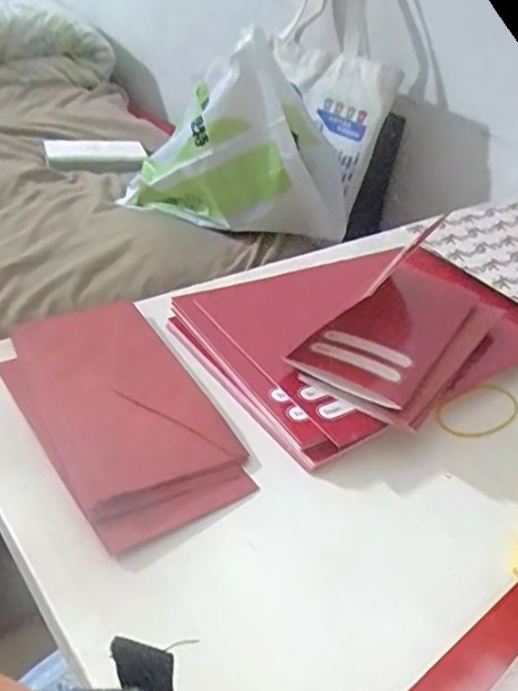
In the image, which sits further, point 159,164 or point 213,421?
point 159,164

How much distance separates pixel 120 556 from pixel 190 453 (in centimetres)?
7.5

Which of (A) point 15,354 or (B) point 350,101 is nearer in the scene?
(A) point 15,354

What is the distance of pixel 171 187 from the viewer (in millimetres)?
848

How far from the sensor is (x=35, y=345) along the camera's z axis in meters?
0.431

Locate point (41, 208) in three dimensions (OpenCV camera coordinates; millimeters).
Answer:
(-317, -199, 872)

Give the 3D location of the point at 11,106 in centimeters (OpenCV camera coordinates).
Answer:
(-48.6, -47.0, 117.5)

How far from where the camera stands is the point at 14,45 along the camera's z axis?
4.034 ft

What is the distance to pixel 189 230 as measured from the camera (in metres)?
0.838

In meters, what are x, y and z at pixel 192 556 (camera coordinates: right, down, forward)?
(-0.035, 0.111, 0.316)

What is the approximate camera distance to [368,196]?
36.71 inches

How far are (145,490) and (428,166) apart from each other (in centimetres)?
74.4

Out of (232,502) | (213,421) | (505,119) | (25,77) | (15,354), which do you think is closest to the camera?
(232,502)

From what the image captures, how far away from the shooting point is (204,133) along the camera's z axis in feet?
2.561

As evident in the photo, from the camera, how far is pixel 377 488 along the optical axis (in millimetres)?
365

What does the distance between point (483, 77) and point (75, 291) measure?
63.2 cm

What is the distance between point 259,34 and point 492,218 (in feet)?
1.127

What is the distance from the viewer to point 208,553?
319 millimetres

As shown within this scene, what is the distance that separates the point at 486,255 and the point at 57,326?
0.397 meters

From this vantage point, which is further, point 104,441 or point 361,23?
point 361,23

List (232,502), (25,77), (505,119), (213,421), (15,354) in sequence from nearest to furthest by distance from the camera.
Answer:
(232,502), (213,421), (15,354), (505,119), (25,77)

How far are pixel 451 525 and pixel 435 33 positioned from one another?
76.0 cm

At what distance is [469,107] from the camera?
863 millimetres
